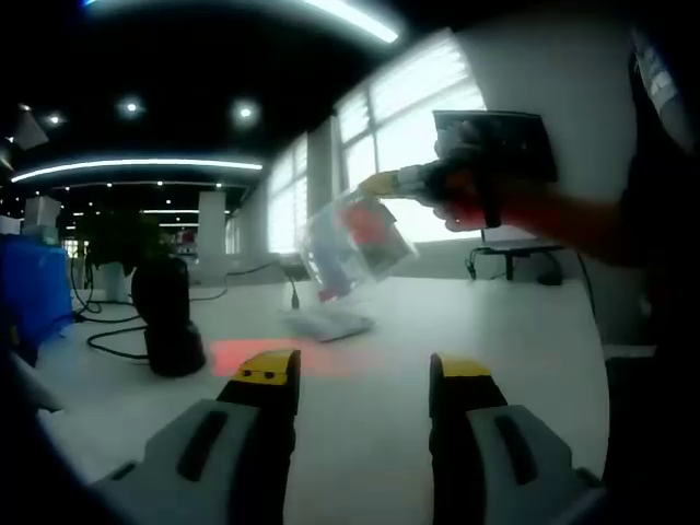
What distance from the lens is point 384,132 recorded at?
6.099ft

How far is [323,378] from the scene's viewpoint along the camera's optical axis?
0.238 m

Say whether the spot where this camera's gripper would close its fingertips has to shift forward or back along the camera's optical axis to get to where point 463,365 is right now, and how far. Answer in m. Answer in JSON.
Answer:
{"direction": "back", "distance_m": 0.032}

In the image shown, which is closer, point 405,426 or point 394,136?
point 405,426

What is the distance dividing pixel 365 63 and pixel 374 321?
2.710 m

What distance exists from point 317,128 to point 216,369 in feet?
10.219

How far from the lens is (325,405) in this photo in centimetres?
18.8

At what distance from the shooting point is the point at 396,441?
134 millimetres

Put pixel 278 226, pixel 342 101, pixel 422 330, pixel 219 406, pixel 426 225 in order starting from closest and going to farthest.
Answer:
pixel 219 406
pixel 422 330
pixel 426 225
pixel 342 101
pixel 278 226

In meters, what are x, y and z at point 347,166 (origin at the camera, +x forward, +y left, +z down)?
(2.320, 0.093, -0.999)

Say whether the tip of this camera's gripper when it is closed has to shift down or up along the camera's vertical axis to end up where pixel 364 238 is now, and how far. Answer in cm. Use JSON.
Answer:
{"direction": "up", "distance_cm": 8.2}

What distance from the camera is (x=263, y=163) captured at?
3658mm

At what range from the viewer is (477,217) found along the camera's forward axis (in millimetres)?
281

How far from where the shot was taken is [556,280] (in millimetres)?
501

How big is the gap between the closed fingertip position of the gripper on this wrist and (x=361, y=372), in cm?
14.7

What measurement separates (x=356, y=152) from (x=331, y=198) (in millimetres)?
580

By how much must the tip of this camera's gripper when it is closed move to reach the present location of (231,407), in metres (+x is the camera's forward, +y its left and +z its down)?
(-0.062, 0.042, 0.002)

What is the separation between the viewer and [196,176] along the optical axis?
3232 mm

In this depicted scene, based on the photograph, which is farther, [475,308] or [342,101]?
[342,101]

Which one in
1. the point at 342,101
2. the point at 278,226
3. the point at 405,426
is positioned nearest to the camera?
the point at 405,426

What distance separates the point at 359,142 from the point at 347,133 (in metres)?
0.268

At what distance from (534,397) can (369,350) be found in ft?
0.737

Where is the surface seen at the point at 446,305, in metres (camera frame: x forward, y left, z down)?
(0.496, -0.206, 0.100)

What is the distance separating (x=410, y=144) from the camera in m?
1.666

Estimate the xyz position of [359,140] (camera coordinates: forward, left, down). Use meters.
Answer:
(2.136, -0.032, -1.223)

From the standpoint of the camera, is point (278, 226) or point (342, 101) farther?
point (278, 226)

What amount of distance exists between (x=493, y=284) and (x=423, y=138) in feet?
4.466
